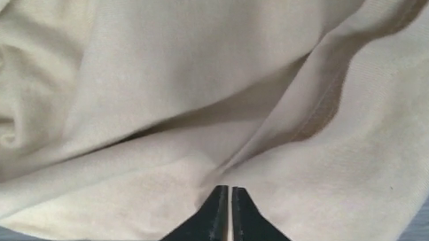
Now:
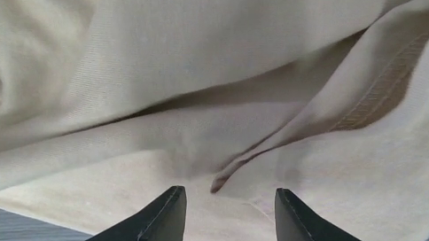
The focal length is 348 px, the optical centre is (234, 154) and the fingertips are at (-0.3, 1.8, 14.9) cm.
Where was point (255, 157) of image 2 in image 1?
[228, 171]
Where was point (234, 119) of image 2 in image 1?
[203, 137]
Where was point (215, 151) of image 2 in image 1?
[193, 168]
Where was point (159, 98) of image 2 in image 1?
[141, 125]
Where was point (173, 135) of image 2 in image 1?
[154, 155]
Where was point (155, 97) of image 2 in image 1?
[137, 123]
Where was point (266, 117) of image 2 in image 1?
[233, 134]
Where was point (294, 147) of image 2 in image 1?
[259, 159]
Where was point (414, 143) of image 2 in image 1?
[369, 149]
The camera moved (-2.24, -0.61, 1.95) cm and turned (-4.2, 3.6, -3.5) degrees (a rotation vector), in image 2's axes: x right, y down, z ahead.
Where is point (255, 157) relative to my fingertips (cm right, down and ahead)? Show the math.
Match in image 1: (228, 171)
Lens distortion: small
With the camera's turn undone = (228, 171) rotated by (4.2, -3.6, 3.5) degrees = (206, 144)
Disparity in x = 206 - 255 = -49 px
Pixels from centre = 206 - 234 = -28 px
Depth = (focal length * move right - pixels from centre * move ahead) / disparity = (348 * (-2.24) - (-28) * 1.95) / (-49) = (-779.52 - (-54.6)) / (-49) = -724.92 / (-49) = 14.8 cm
Right of the camera = (x - centre x) * depth / focal length = (255 - 234) * 14.8 / 348 = 0.9 cm
Down from the camera = (y - centre y) * depth / focal length = (157 - 154) * 14.8 / 348 = 0.1 cm
From the fingertips = (right, down, depth) - fingertips = (0.9, 0.1, 14.8) - (-0.3, 1.8, 14.9) = (1.2, -1.7, -0.1) cm
Would the fingertips close on that exact spot? maybe
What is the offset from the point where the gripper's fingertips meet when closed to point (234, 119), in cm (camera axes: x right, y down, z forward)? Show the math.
Match in image 1: (203, 137)
Lens distortion: small
With the camera's turn undone = (203, 137) rotated by (4.2, -3.6, 3.5) degrees = (182, 109)
Disparity in x = 182 - 234 = -52 px
Pixels from centre = 182 - 234 = -52 px
Depth = (focal length * move right - pixels from centre * move ahead) / disparity = (348 * (-2.24) - (-52) * 1.95) / (-52) = (-779.52 - (-101.4)) / (-52) = -678.12 / (-52) = 13.0 cm
Right of the camera = (x - centre x) * depth / focal length = (234 - 234) * 13.0 / 348 = 0.0 cm
Down from the camera = (y - centre y) * depth / focal length = (119 - 154) * 13.0 / 348 = -1.3 cm
From the fingertips = (right, down, depth) - fingertips = (0.0, -1.3, 13.0) - (-0.3, 1.8, 14.9) = (0.3, -3.1, -1.9) cm
Would the fingertips close on that exact spot? no
